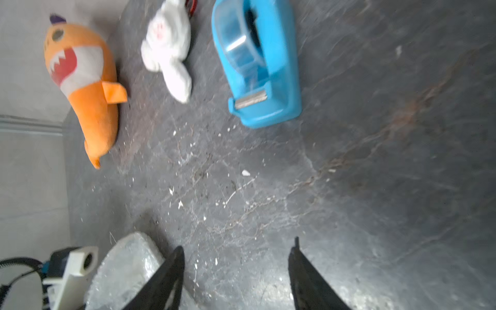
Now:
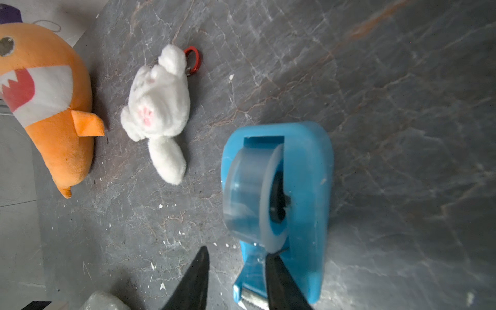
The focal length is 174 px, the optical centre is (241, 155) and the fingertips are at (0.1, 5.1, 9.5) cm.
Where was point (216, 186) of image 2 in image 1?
[215, 87]
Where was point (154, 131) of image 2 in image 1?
[165, 44]
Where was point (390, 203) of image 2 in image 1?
[335, 19]
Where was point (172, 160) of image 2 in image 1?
[180, 74]
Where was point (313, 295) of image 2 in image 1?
[293, 95]
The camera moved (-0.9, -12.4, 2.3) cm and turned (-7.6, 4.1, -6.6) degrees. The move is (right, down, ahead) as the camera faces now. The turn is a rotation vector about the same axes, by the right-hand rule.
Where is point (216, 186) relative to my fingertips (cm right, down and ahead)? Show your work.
Match in image 1: (215, 87)
Lens distortion: small
Corrected for the turn = (215, 87) rotated by (7.6, -4.1, 6.6) degrees = (210, 54)
Shift in y = 54 - 186 = -132 px
Pixels from centre = 54 - 155 = -101 px
Depth = (focal length × move down - pixels from centre × move ahead) / shift = (174 × (-12.4) - (-101) × 2.3) / (-132) = (-2157.6 - (-232.3)) / (-132) = -1925.3 / (-132) = 14.6 cm
Right of the camera ≈ -2.1 cm
Down from the camera ≈ 2.4 cm
Offset = (right, down, depth) - fingertips = (-2.1, 2.4, 14.6) - (0.1, 5.1, 9.5) = (-2.2, -2.7, 5.1) cm
Would the fingertips close on that exact spot? no
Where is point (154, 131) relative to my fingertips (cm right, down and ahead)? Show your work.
Match in image 1: (165, 44)
Lens distortion: small
Corrected for the turn = (165, 44) rotated by (7.6, -4.1, 6.6) degrees = (157, -7)
Shift in y = -7 - 131 = -138 px
Pixels from centre = -7 - 155 = -162 px
Depth = (focal length × move down - pixels from centre × move ahead) / shift = (174 × (-12.4) - (-162) × 2.3) / (-138) = (-2157.6 - (-372.6)) / (-138) = -1785 / (-138) = 12.9 cm
Right of the camera ≈ -6.5 cm
Down from the camera ≈ -1.6 cm
Offset = (right, down, depth) - fingertips = (-6.5, -1.6, 12.9) - (0.1, 5.1, 9.5) = (-6.6, -6.7, 3.4) cm
Would the fingertips close on that exact spot? no
